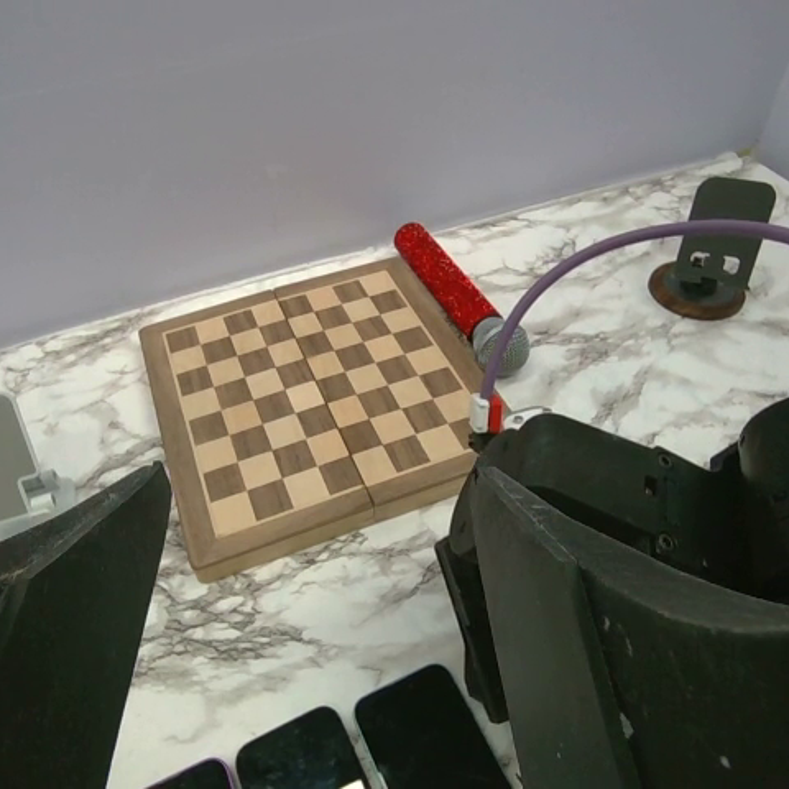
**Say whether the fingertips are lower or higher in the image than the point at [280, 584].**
In the image, the fingertips appear higher than the point at [280, 584].

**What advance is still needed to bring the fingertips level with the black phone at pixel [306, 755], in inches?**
0.2 in forward.

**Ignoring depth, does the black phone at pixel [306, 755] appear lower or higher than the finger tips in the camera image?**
In the camera image, the black phone at pixel [306, 755] appears lower than the finger tips.

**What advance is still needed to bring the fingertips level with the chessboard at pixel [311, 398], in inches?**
11.4 in forward.

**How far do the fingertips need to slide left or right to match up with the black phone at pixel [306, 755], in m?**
My estimate is 0.018 m to the left.

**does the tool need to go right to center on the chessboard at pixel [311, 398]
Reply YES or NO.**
NO

